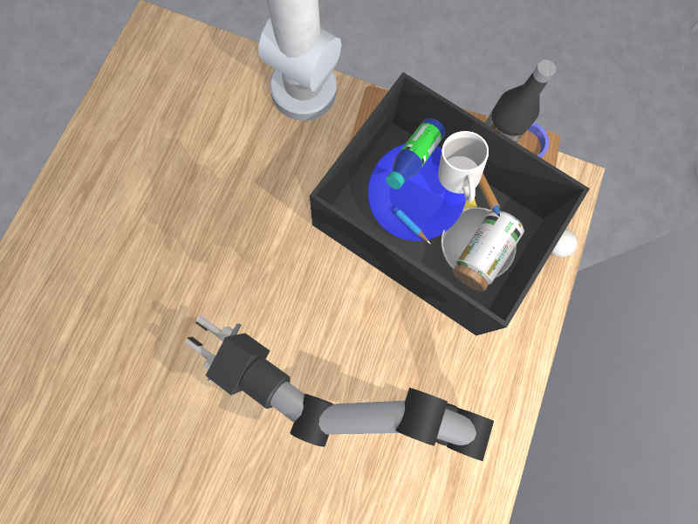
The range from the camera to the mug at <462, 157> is 919 mm.
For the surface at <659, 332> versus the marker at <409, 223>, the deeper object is the surface at <659, 332>.
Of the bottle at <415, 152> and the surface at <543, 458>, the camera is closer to the bottle at <415, 152>.
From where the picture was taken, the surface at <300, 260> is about 988 mm away.
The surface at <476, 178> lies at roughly 862 mm from the camera.
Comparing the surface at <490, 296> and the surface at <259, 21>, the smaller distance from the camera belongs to the surface at <490, 296>.
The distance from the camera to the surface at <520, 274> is 909 mm.
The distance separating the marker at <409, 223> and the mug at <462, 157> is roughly 159 mm.
